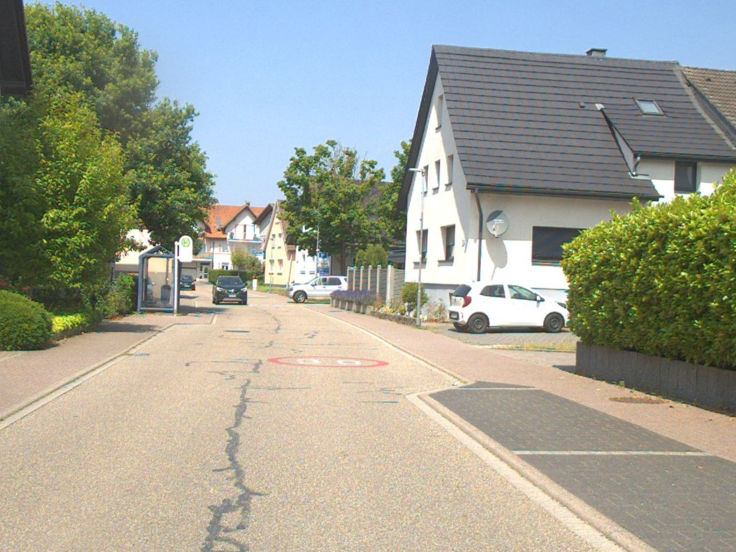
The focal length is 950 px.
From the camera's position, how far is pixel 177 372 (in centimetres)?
1567

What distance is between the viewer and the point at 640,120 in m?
34.6

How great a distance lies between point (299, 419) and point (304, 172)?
56.5m

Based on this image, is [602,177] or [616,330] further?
[602,177]

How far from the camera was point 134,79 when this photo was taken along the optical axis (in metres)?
36.7

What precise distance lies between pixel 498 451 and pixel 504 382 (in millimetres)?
6137

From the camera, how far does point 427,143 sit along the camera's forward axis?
37.7m

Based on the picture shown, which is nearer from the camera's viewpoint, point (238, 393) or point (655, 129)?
point (238, 393)

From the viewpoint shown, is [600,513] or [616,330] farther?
[616,330]

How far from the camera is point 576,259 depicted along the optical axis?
16776 millimetres

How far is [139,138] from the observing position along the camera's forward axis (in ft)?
122

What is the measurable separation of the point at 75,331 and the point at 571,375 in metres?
12.2

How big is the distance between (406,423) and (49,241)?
49.3 feet

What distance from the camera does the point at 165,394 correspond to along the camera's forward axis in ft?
41.8

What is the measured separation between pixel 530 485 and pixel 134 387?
736 cm

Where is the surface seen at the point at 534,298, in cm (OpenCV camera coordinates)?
(502, 64, 2929)

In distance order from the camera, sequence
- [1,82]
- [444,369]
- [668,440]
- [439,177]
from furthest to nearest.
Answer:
[439,177] > [1,82] > [444,369] > [668,440]

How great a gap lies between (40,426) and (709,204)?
8572mm

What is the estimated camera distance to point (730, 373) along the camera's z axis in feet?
41.1

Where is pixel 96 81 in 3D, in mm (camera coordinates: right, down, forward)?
(-10571, -7232, 36489)

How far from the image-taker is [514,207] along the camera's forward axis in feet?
105

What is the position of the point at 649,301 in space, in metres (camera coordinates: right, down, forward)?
(4.09, 0.36, 14.20)

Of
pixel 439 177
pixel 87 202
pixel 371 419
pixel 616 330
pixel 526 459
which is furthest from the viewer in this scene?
pixel 439 177
